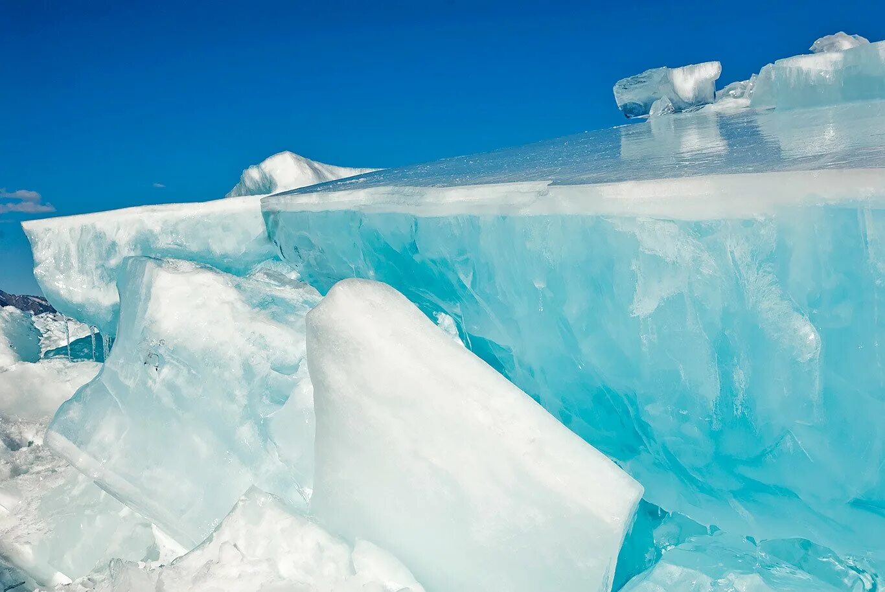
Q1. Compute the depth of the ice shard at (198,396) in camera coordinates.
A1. 257.6 cm.

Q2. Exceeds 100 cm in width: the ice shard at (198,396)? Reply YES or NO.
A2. NO.

